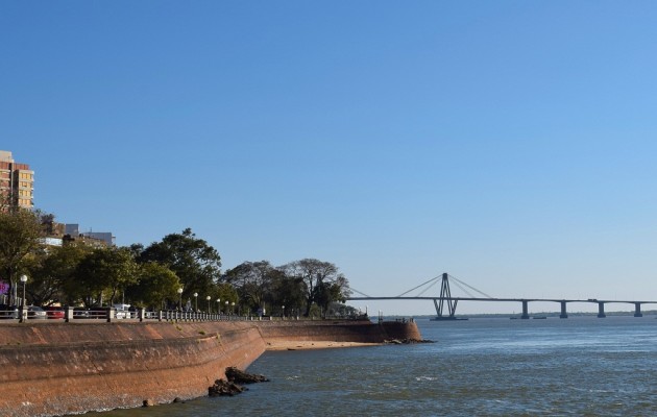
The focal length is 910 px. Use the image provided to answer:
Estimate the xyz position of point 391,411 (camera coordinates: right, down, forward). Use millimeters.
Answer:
(3194, 10267, 46000)

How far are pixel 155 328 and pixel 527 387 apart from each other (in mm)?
25772

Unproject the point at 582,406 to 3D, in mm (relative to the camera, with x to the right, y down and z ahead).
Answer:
(13867, 10792, 49625)

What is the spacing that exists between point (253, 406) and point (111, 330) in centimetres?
826

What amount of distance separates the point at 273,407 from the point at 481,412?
10.7 m

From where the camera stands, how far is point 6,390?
111ft

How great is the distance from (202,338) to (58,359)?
52.1 ft

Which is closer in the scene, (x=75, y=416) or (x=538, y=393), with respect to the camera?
(x=75, y=416)

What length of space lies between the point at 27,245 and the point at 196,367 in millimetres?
21828

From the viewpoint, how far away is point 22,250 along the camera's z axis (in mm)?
64250

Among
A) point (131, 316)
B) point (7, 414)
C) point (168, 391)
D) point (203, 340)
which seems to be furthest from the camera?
point (131, 316)

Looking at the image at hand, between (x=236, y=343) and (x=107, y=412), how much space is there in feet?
105

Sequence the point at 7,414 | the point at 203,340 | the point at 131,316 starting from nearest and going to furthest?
the point at 7,414, the point at 203,340, the point at 131,316

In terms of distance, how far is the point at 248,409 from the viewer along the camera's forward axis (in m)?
44.9

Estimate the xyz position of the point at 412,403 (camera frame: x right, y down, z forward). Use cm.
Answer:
(457, 1065, 4950)

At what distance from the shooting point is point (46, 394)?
35812mm

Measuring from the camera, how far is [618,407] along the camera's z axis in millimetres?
49438

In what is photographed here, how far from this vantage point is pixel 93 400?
3812cm

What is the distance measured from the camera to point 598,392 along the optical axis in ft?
187

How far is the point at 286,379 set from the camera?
204 feet

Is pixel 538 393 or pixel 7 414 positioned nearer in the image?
pixel 7 414

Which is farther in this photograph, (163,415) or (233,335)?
(233,335)

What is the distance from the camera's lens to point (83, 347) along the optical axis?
1542 inches
